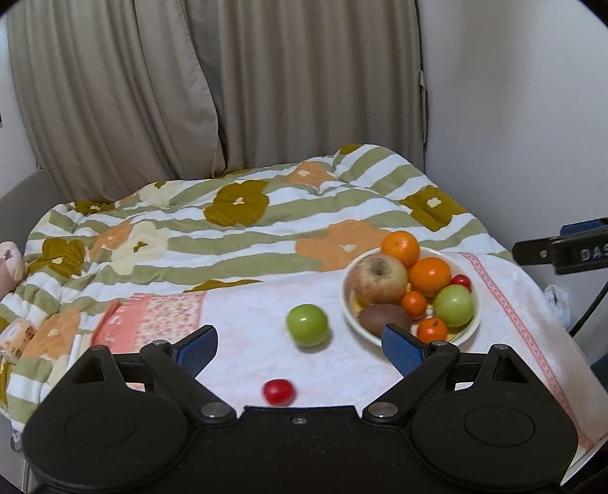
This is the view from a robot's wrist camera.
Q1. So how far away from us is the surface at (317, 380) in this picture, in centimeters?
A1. 31

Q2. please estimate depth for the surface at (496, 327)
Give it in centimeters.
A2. 32

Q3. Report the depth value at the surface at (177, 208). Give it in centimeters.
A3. 108

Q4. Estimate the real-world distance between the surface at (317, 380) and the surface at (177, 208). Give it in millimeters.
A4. 1004

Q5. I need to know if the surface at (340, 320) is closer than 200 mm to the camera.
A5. No.

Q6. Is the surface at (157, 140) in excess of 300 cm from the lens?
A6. No.

